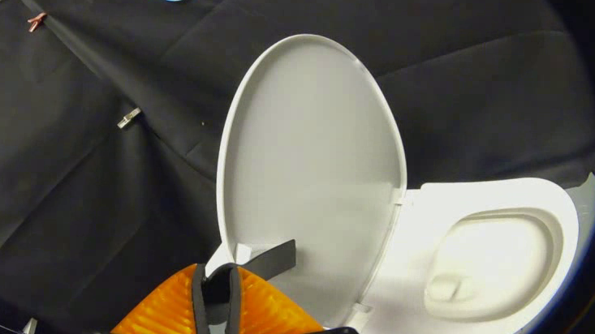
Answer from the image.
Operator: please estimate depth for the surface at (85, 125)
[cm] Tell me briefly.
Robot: 76.7 centimetres, roughly.
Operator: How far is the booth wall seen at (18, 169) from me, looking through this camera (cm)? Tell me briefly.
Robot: Close to 52.9 centimetres.
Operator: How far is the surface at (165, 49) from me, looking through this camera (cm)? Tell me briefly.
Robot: Somewhere near 69.3 centimetres.
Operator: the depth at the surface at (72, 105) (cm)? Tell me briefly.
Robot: 72.9 centimetres from the camera.
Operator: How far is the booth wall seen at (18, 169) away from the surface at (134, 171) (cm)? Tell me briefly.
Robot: About 48.8 centimetres, straight-line.
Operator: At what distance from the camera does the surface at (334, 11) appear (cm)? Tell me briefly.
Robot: 47.6 centimetres or so.
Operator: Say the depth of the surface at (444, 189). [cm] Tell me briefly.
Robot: That's 46.3 centimetres.
